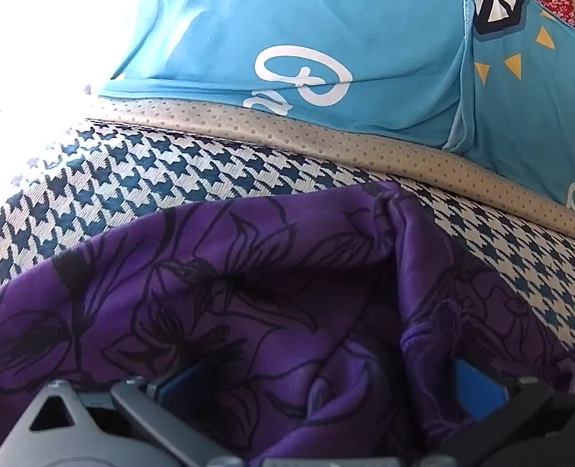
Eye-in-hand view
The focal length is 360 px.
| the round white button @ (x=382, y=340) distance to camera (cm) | not in view |
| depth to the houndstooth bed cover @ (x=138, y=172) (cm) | 23.0 |
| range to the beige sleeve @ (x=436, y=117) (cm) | no beige sleeve visible |
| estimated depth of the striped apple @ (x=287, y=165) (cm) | not visible |
